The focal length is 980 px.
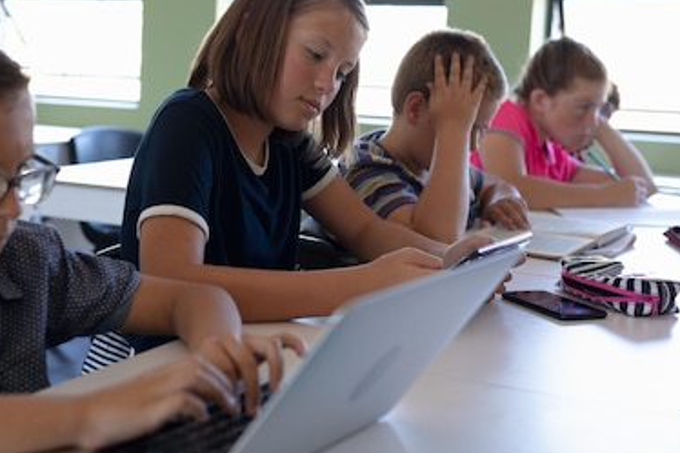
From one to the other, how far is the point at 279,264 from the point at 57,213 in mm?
1478

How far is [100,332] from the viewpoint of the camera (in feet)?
3.68

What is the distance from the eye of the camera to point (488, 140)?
2671 millimetres

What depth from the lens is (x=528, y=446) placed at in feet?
2.80

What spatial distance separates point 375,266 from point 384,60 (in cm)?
348

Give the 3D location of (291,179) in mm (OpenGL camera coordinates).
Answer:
(-78, 76, -1584)

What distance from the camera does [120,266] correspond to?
1.13m

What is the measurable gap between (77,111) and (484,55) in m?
3.49

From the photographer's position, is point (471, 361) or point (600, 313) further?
point (600, 313)

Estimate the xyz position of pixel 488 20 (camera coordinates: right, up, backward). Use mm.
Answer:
(614, 854, -4101)

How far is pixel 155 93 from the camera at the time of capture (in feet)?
15.6

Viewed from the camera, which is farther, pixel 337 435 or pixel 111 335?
pixel 111 335

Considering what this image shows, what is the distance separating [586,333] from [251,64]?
59 cm

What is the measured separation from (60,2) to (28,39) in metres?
0.31

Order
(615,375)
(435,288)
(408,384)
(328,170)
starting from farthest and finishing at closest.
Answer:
(328,170) > (615,375) > (408,384) > (435,288)

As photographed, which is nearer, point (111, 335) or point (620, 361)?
point (620, 361)

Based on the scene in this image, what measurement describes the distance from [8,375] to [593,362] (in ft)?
2.09

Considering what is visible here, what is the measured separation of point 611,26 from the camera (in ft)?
13.9

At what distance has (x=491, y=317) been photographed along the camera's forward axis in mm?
1313

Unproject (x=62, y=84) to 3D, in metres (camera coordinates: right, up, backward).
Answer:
(-1.53, 0.78, -5.32)

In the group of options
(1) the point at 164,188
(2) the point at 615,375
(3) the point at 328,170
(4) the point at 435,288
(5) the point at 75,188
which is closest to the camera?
(4) the point at 435,288

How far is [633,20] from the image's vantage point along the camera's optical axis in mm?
4206

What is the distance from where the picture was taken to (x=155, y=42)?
15.5 feet
